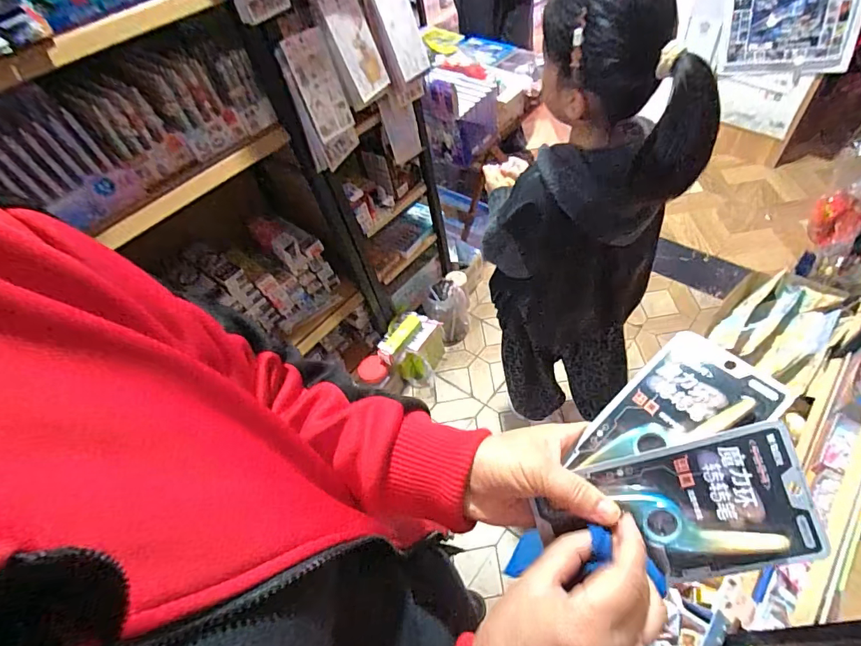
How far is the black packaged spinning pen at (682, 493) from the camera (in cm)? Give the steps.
Edges: (545, 541), (806, 479)
Actual size parallel to the image plane ≈ 17.7 cm
Size in the image = √((806 - 545)² + (541 - 479)²) = 268 px
Focal length ≈ 450 px
Depth = focal length × actual size / size in the image = 450 × 17.7 / 268 = 29.7 cm
